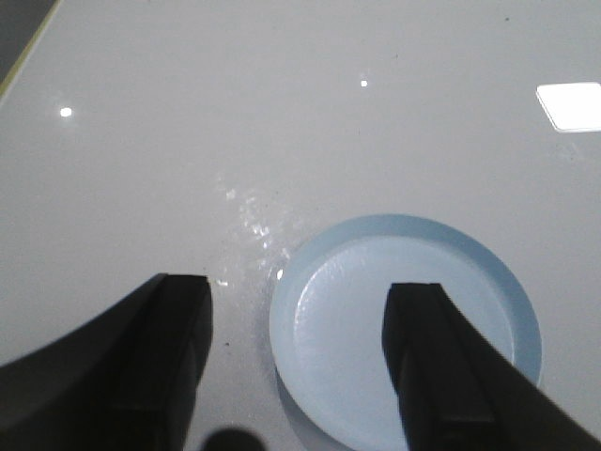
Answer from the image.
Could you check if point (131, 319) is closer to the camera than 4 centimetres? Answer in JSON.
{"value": false}
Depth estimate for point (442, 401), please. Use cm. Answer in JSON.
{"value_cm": 7.5}
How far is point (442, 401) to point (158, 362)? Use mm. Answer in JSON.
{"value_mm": 50}
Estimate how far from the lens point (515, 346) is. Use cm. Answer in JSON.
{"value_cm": 32.9}
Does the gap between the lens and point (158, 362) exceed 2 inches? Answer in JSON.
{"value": true}
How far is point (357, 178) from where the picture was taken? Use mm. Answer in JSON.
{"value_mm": 436}
